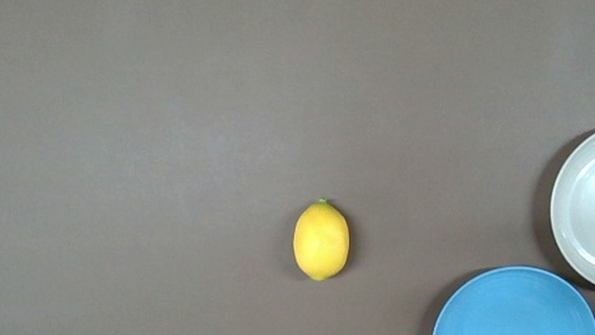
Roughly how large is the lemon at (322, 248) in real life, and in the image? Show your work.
True span: about 9.0 cm
Endpoints: (322, 199), (322, 280)
Span in pixels = 280 - 199 = 81 px
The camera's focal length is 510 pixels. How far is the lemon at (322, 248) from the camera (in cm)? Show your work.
Depth = focal length * true span / span in pixels = 510 * 9.0 / 81 = 56.7 cm
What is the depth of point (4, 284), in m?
0.639
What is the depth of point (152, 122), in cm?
61.0
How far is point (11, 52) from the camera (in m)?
0.607
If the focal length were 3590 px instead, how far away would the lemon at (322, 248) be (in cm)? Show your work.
Depth = focal length * true span / span in pixels = 3590 * 9.0 / 81 = 398.9 cm
